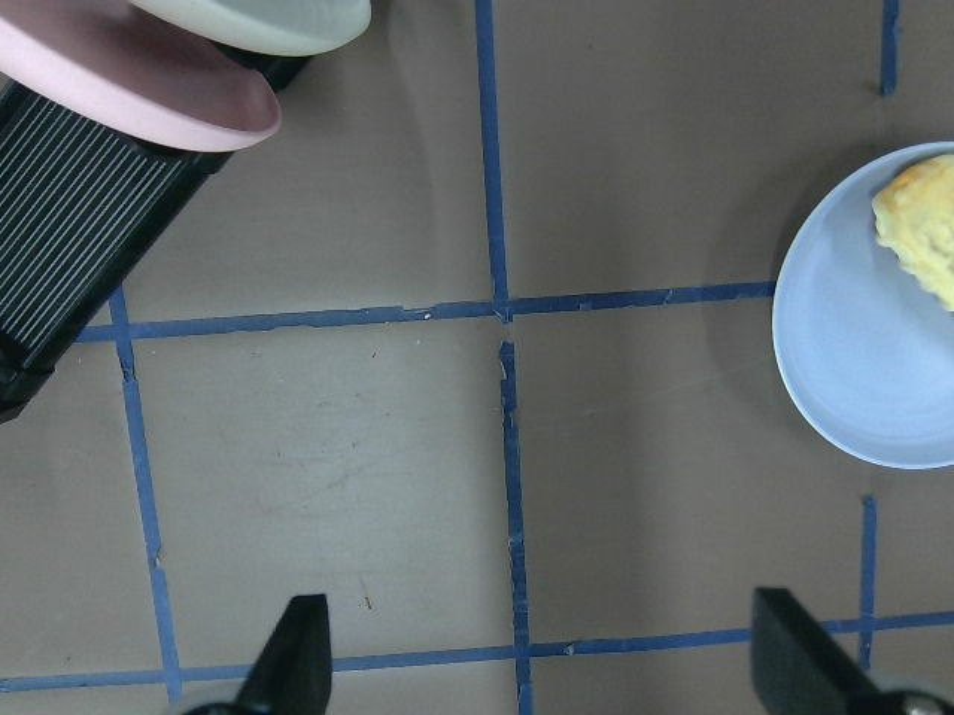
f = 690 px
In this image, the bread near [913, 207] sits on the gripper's right.
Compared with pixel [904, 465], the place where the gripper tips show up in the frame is lower.
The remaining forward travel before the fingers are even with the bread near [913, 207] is 25.0 cm.
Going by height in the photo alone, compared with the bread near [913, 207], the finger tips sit lower.
